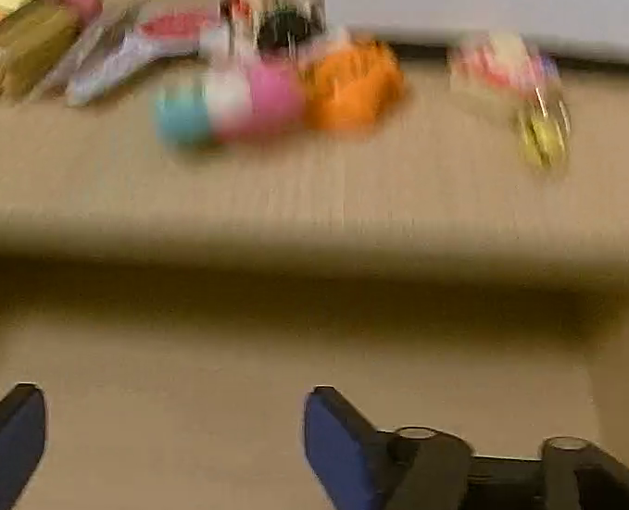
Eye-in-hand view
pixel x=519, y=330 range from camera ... 402 mm
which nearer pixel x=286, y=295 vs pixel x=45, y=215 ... pixel x=45, y=215
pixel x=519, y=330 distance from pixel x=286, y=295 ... 143 mm
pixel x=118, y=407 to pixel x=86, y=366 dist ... 36 mm
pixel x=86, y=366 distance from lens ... 374 mm
